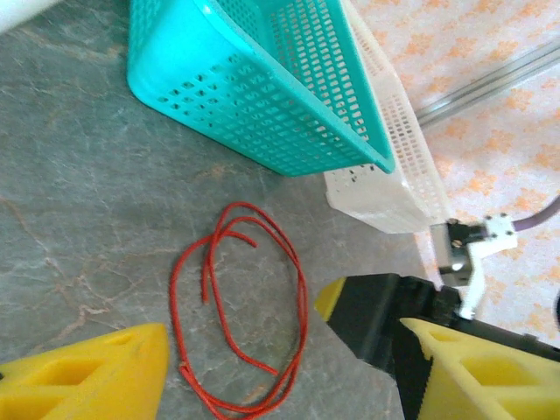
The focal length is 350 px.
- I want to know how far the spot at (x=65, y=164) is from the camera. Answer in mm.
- It's 185 mm away.
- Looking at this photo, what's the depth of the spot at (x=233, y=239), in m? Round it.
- It's about 0.27 m away.
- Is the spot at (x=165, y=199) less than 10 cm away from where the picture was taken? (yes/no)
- No.
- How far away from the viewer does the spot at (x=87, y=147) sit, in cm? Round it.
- Roughly 20 cm.
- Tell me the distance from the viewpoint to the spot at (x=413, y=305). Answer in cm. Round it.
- That's 22 cm.
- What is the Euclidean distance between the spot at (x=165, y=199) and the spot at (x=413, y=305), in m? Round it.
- Just about 0.18 m.
